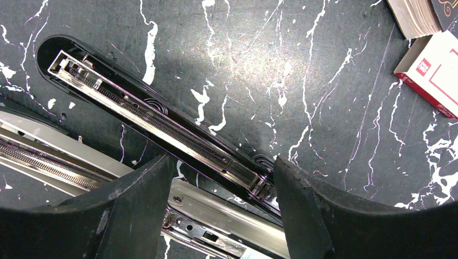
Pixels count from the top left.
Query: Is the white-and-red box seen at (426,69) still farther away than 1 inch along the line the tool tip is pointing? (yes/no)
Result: yes
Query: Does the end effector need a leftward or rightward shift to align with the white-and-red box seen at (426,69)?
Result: right
